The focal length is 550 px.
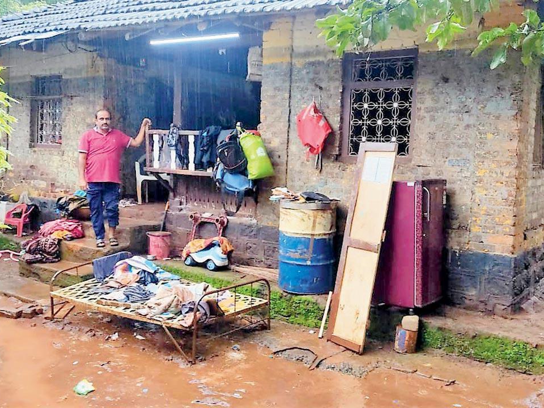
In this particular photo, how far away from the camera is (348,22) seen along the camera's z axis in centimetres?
421

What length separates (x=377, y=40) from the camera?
4.27m

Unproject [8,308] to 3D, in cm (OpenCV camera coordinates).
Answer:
(-332, 132, 707)

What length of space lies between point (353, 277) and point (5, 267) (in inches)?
248

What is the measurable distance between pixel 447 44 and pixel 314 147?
2052 millimetres

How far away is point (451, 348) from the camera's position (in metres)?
5.80

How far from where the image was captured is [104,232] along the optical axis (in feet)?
28.7

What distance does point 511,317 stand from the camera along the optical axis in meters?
6.05

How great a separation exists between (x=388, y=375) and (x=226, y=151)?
373 cm

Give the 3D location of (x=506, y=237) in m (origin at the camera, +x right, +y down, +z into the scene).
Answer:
(2.60, 0.37, 6.04)

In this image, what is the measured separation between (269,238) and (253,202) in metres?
0.62

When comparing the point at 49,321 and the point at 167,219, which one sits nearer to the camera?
the point at 49,321

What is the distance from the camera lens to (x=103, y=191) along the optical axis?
8420 mm

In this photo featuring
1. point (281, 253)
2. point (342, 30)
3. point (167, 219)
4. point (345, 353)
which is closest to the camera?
point (342, 30)

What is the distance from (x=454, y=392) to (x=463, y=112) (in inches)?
121

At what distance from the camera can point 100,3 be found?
37.1 feet

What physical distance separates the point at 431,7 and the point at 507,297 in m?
3.62

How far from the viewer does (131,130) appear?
410 inches

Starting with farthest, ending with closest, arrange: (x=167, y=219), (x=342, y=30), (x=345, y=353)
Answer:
1. (x=167, y=219)
2. (x=345, y=353)
3. (x=342, y=30)

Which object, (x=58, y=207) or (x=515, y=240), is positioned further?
(x=58, y=207)

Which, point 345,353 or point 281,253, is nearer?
point 345,353

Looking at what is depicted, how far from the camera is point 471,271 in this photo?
627cm

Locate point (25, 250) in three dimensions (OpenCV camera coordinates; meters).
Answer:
(-3.84, 0.73, 8.74)
